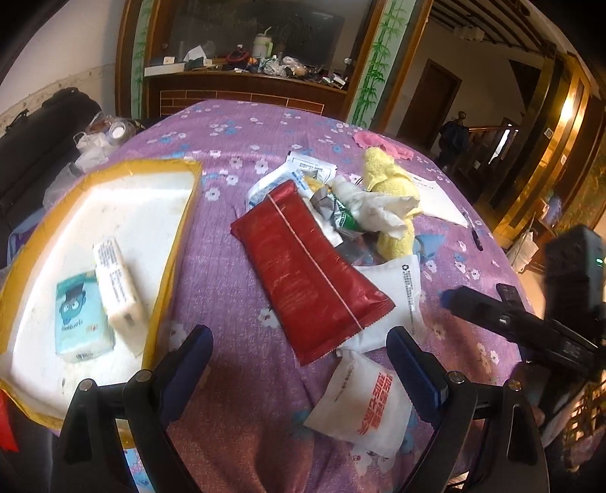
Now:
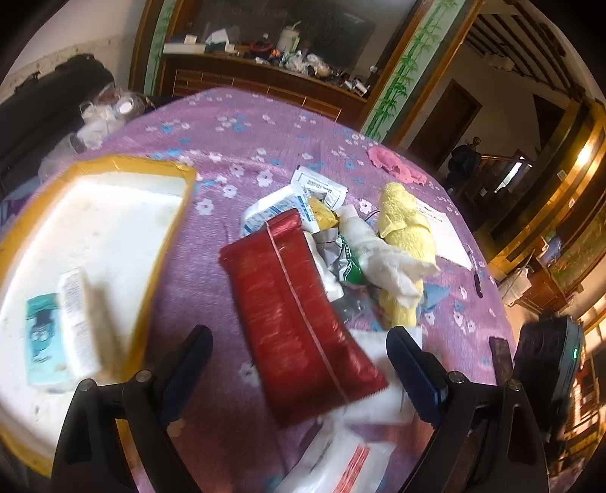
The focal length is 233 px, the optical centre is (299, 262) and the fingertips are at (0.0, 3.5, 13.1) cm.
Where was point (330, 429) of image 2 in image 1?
[349, 358]
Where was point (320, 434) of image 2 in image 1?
[341, 364]
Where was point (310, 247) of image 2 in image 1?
[307, 206]
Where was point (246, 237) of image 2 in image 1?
[252, 209]
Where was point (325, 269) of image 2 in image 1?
[323, 222]
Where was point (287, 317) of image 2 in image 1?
[295, 261]
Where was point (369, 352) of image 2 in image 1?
[372, 278]
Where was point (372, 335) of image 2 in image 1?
[372, 268]
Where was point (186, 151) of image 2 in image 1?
[188, 152]
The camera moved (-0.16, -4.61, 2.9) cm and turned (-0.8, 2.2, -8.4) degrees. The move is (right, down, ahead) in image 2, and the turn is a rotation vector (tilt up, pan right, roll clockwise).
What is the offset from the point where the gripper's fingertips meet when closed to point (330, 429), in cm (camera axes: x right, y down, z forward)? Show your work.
In image 1: (349, 358)
Lens distortion: too large to triangulate
Depth by eye ≈ 13.9 cm
Right of the camera ≈ 2.3 cm
Down from the camera ≈ 12.3 cm
Offset = (right, down, depth) − fingertips = (2.3, 12.3, 13.9) − (0.0, 3.5, 13.1) = (2.3, 8.8, 0.8) cm
If I closed now, would that point be between the fingertips? no
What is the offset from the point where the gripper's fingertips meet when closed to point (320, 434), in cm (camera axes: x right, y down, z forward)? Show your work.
In image 1: (341, 364)
Lens distortion: too large to triangulate
Depth by eye ≈ 13.7 cm
Right of the camera ≈ 1.6 cm
Down from the camera ≈ 12.7 cm
Offset = (right, down, depth) − fingertips = (1.6, 12.7, 13.7) − (0.0, 3.5, 13.1) = (1.6, 9.2, 0.6) cm
If I closed now, would that point be between the fingertips? no
